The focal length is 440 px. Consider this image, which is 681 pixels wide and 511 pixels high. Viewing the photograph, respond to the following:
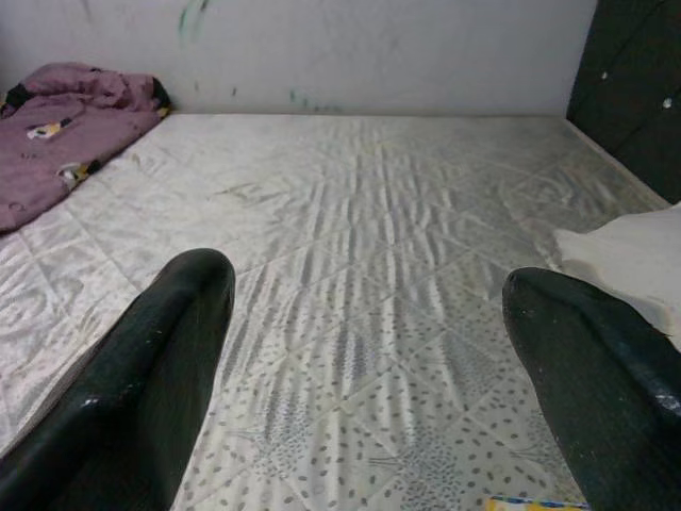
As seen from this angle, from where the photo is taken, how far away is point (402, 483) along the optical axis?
1.407ft

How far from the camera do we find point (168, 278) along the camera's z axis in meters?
0.082

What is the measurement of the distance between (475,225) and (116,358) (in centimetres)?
82.9

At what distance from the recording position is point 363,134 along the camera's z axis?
123.8cm

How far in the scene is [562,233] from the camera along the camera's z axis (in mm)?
713

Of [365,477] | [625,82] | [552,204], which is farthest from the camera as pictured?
[625,82]

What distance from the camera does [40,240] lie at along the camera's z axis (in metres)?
0.812

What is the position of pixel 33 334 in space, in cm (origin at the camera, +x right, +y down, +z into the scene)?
(-43.2, 11.4, 60.8)

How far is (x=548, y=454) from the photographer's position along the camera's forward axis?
456 millimetres

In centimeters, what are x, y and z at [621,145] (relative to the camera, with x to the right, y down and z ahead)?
(68.3, -26.3, 103.8)

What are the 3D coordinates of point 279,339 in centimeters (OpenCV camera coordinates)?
(-8.4, 11.6, 59.0)

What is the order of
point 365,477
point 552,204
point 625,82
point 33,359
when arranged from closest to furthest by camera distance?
1. point 365,477
2. point 33,359
3. point 552,204
4. point 625,82

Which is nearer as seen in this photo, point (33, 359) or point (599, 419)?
point (599, 419)

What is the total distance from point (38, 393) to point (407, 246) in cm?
57.6

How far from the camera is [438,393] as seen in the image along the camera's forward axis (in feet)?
1.701

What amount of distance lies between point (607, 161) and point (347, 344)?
881mm

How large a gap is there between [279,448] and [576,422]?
17.25 inches

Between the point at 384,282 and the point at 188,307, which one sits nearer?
the point at 188,307

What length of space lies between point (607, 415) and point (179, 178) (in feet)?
3.466

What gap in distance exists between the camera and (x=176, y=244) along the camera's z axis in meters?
0.785

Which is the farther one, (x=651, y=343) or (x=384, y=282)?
(x=384, y=282)

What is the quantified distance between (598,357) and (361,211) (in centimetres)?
81.3

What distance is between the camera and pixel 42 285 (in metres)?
0.697
